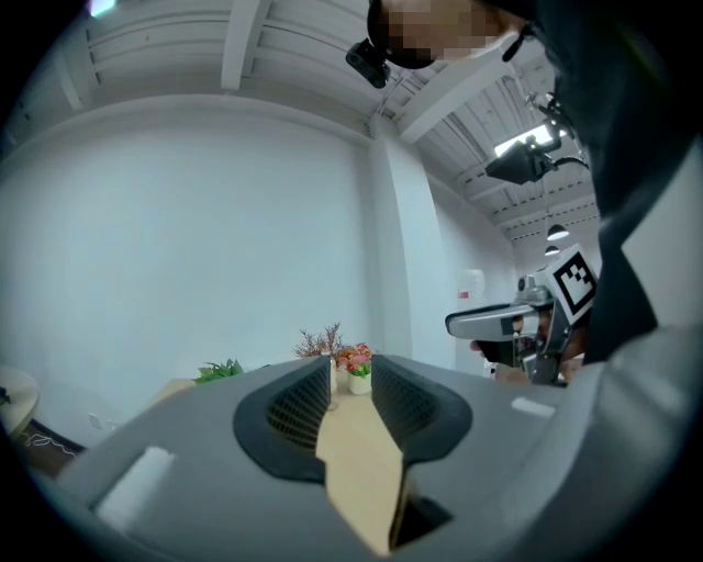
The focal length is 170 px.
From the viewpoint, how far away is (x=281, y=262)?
2.938ft

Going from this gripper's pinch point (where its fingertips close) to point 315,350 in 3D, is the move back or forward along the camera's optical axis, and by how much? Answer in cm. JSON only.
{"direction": "forward", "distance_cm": 46.9}

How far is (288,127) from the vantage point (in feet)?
3.322

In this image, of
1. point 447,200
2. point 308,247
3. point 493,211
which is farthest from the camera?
point 493,211

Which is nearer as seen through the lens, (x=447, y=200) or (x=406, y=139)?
(x=406, y=139)

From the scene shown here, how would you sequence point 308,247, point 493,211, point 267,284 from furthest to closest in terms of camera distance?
point 493,211
point 308,247
point 267,284

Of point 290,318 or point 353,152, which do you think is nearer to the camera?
point 290,318

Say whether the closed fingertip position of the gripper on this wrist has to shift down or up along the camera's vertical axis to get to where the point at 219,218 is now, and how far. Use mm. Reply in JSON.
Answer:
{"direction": "up", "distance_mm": 376}

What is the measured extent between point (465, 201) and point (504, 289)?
2.466m

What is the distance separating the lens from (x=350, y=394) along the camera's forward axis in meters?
0.581

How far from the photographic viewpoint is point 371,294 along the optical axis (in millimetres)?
1176

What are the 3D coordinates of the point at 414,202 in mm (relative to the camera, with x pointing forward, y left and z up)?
(1232, -519, 611)

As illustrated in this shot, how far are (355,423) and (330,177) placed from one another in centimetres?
143.2

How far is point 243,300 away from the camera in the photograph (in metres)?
0.764

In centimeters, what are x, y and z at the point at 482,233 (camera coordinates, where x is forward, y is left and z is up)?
(271.8, -261.5, 87.7)

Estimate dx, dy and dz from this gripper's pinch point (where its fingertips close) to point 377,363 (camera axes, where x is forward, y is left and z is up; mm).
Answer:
(-5, -10, -6)

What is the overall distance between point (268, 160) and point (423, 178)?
4.477ft

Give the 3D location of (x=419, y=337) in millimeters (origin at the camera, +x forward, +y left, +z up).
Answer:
(998, -444, -393)

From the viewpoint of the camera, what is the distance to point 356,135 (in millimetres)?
1277

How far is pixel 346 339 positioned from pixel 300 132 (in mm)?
1637

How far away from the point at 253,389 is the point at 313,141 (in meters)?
1.600

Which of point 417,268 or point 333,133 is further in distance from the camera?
point 333,133

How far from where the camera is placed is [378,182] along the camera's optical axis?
128.9 cm

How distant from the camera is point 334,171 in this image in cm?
117.8

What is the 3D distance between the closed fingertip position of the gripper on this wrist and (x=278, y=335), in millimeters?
858

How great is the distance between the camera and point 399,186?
1173 millimetres

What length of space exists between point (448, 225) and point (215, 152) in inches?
97.85
